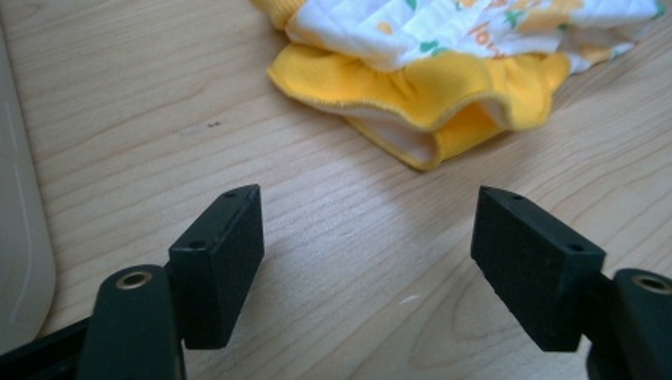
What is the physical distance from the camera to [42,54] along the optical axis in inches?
5.94

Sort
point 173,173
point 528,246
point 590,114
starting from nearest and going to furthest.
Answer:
point 528,246
point 173,173
point 590,114

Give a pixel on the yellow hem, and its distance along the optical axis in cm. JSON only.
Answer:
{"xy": [442, 95], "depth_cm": 10.6}

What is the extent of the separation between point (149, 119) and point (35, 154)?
0.133ft

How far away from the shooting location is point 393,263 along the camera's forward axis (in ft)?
0.36

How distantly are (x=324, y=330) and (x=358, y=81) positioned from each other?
92 mm

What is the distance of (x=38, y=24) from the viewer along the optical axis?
16.1 cm

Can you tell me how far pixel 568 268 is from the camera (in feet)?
0.20

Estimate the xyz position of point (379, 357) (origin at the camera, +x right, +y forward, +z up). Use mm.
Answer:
(12, 96, -47)

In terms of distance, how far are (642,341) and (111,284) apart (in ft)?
0.28

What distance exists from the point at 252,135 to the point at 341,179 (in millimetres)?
39

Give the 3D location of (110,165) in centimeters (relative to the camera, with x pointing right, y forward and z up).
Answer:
(-8.2, 12.3, 0.9)

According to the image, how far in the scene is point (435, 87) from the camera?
0.358 feet

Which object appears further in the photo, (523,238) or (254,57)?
(254,57)

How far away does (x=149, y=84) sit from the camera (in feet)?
0.47

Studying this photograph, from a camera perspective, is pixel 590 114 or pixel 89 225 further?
pixel 590 114

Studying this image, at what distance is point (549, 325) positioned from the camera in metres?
0.07

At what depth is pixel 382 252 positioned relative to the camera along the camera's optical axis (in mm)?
111
